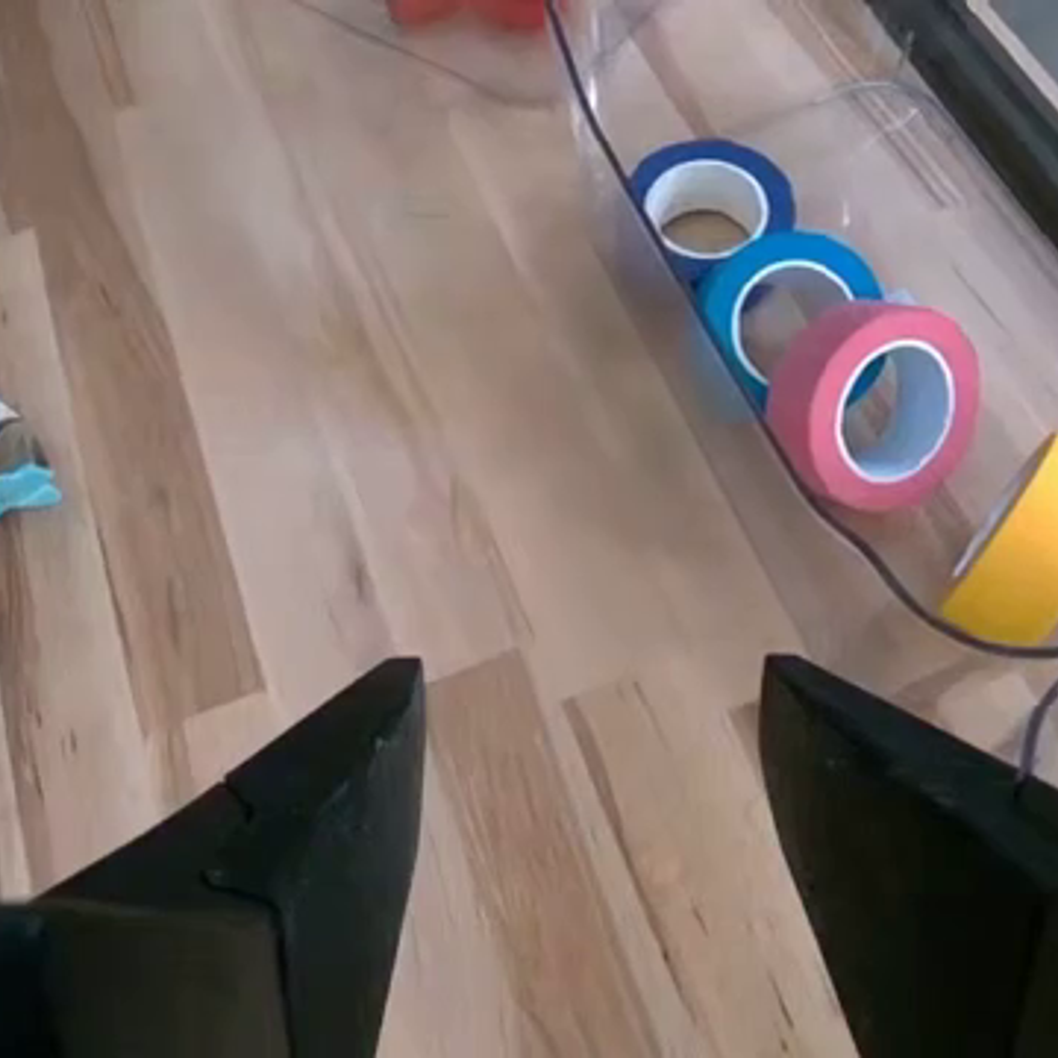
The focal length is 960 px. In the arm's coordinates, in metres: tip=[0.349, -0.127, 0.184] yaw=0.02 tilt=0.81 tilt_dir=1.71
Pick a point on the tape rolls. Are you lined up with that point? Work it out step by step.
Tape rolls: at (839, 377)
Spot straight below the gripper: (629, 875)
Error right in the picture ≈ 0.068 m
Error up in the picture ≈ 0.129 m
Picture right, in the arm's axes = (cos(yaw), sin(yaw)) = (cos(0.02), sin(0.02)) = (1.000, 0.020)
Picture up, in the arm's axes = (-sin(yaw), cos(yaw)) = (-0.020, 1.000)
Move = error right × picture right + error up × picture up = 0.068 × (1.000, 0.020) + 0.129 × (-0.020, 1.000) = (0.065, 0.130) m
New position = tip + move = (0.349, -0.127) + (0.065, 0.130) = (0.414, 0.003) m
Length of the move = √(0.065² + 0.130²) = 0.145 m
Lined up (within 0.02 m)? 0.145 ≥ 0.02, so no
